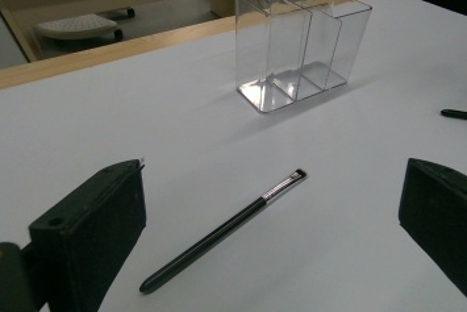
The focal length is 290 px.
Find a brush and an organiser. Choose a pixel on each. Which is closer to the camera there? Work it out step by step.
Brush: pixel (222, 231), depth ≈ 20.2 cm
Organiser: pixel (300, 48), depth ≈ 26.1 cm
Compare the depths: 20.2 < 26.1
Closer to the camera: brush
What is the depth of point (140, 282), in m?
0.18
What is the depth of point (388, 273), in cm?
18.6
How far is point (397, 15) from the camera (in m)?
0.50
